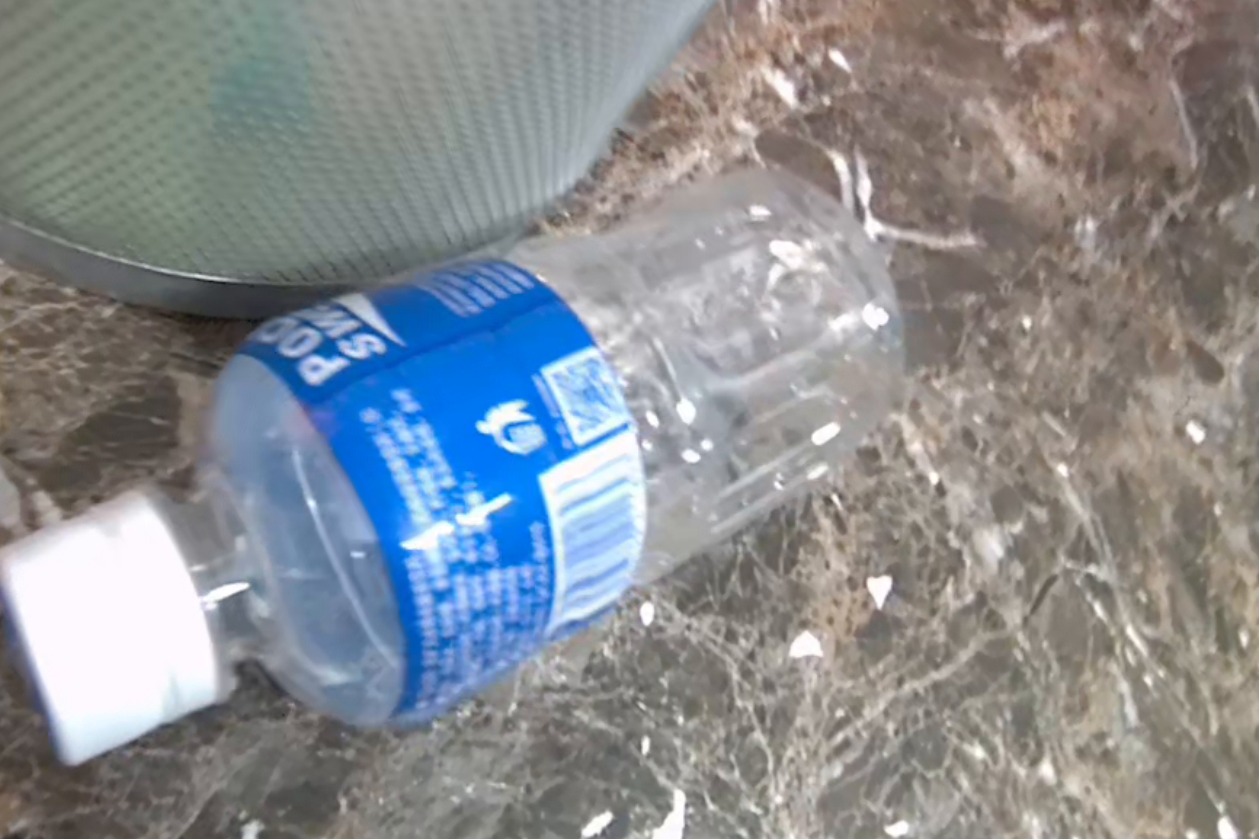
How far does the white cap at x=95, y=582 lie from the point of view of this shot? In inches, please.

5 inches

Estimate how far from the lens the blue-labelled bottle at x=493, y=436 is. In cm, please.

14 centimetres

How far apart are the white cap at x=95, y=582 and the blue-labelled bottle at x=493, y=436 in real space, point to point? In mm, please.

56 millimetres

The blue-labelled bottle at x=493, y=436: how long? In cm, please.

16 centimetres

